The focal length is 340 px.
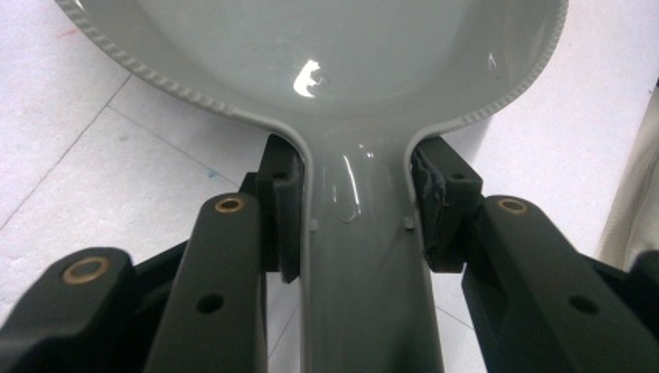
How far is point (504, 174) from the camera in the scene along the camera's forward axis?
0.143m

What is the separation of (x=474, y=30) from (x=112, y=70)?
0.454 feet

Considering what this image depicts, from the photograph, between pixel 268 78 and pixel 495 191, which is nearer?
pixel 268 78

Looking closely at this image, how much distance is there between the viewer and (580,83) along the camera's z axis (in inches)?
6.29

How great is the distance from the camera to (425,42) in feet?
0.444

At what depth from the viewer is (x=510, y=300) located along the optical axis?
63 millimetres

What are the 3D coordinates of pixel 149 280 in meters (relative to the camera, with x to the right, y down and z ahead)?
(-0.037, 0.019, 0.069)

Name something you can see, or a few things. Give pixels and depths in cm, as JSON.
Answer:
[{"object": "grey dustpan handle", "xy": [366, 257], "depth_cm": 8.8}]

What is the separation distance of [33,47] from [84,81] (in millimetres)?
19

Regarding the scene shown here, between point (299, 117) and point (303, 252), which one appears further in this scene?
point (299, 117)

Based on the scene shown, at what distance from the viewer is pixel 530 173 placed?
0.146m

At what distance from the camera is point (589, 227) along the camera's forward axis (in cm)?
14.8

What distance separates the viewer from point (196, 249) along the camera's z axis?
6.4cm

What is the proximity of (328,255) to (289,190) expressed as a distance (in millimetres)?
21

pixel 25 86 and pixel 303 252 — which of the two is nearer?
pixel 303 252

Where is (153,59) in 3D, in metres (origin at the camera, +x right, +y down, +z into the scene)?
(-0.050, -0.036, 0.094)

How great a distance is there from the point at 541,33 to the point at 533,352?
0.112m

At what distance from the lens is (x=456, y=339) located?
0.127 metres
